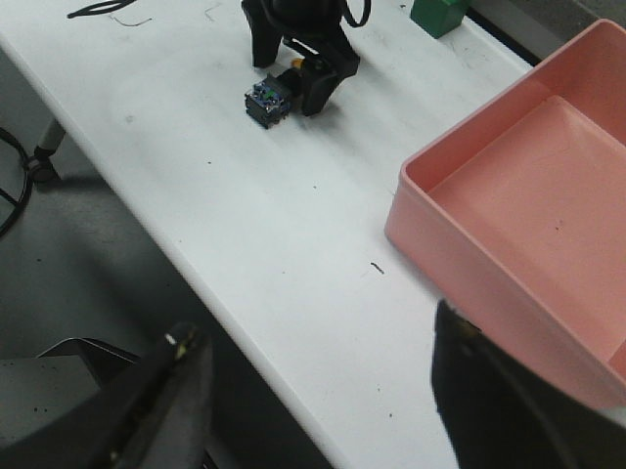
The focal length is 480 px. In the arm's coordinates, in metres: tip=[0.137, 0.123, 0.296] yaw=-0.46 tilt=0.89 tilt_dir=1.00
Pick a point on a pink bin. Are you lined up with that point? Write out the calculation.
Pink bin: pixel (510, 207)
Spot straight below the gripper: (272, 457)
Error right in the picture ≈ 0.229 m
Error up in the picture ≈ 0.223 m
Picture right, in the arm's axes = (cos(yaw), sin(yaw)) = (cos(-0.46), sin(-0.46)) = (0.896, -0.444)
Picture up, in the arm's axes = (-sin(yaw), cos(yaw)) = (0.444, 0.896)
Move = error right · picture right + error up · picture up = 0.229 · (0.896, -0.444) + 0.223 · (0.444, 0.896) = (0.304, 0.098) m
Goal = tip + move = (0.137, 0.123) + (0.304, 0.098) = (0.441, 0.221) m
Length of the move = √(0.304² + 0.098²) = 0.319 m
Lined up (within 0.02 m)? 0.319 ≥ 0.02, so no
